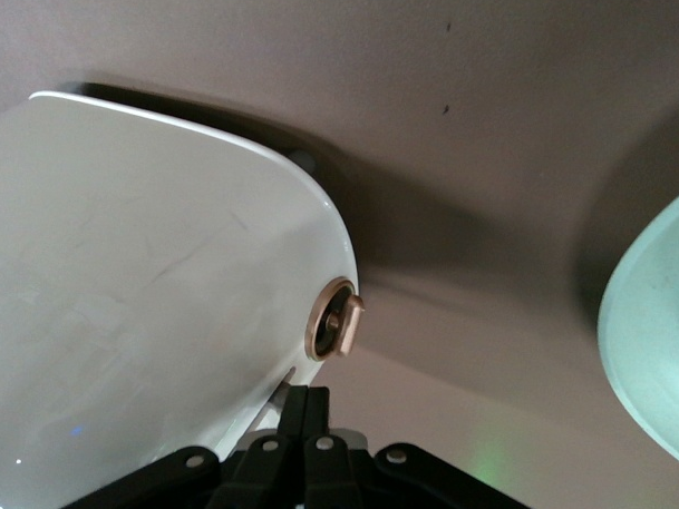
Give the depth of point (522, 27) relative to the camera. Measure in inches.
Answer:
approx. 4.7in
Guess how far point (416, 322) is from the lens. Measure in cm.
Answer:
approx. 24.0cm
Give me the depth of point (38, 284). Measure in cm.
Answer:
approx. 13.5cm
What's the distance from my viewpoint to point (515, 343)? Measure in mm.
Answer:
approx. 210mm
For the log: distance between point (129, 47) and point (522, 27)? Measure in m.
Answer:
approx. 0.180m
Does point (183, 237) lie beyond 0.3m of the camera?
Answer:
no
